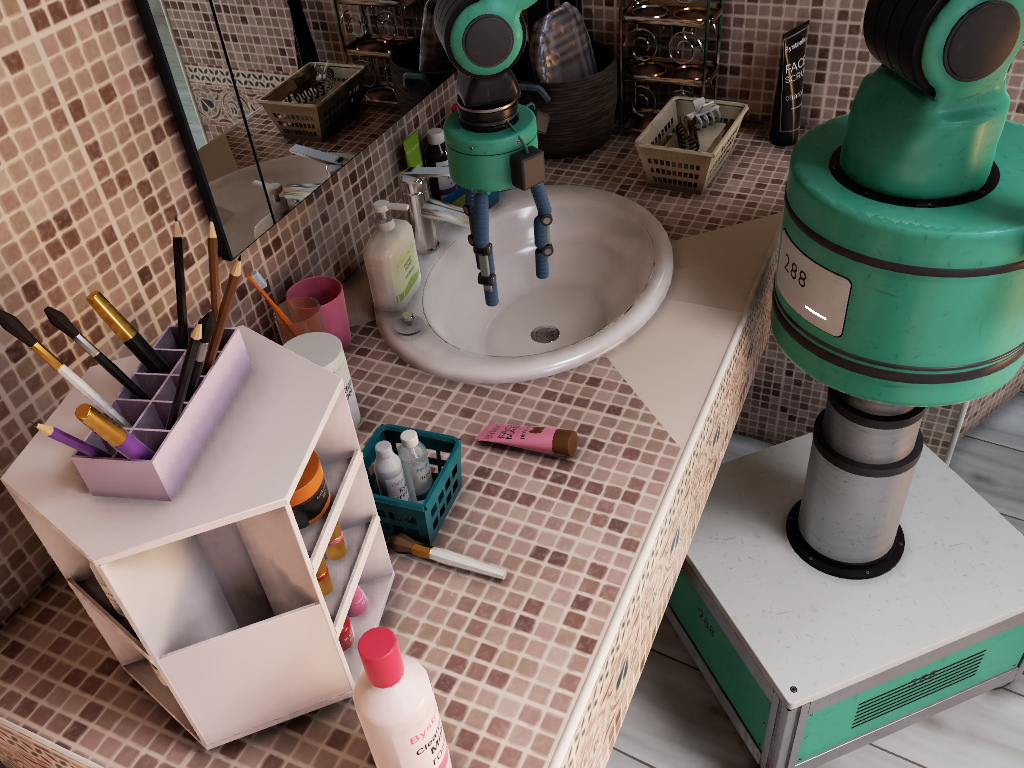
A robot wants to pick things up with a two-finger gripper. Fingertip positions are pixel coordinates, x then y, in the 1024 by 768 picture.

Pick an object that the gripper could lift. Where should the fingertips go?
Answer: [[497, 459], [540, 424]]

